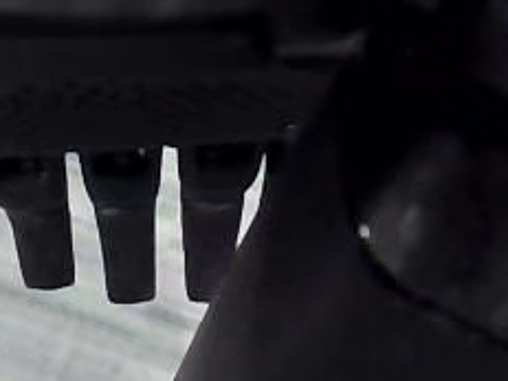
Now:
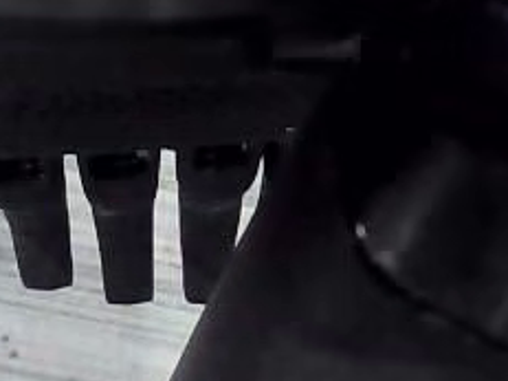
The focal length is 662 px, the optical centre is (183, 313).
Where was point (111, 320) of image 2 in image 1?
hidden
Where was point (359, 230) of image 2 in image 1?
on the gripper
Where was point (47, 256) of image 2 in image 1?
on the gripper
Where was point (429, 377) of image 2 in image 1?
on the gripper
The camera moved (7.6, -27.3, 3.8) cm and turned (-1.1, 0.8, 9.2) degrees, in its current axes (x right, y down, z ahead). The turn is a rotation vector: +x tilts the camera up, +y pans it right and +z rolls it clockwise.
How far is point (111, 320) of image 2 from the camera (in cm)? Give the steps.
In image 1: hidden, so can't triangulate
Depth by eye ≈ 63.7 cm
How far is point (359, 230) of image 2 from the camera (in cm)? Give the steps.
In image 1: it moves with the camera, so can't triangulate
Depth by eye ≈ 5.2 cm
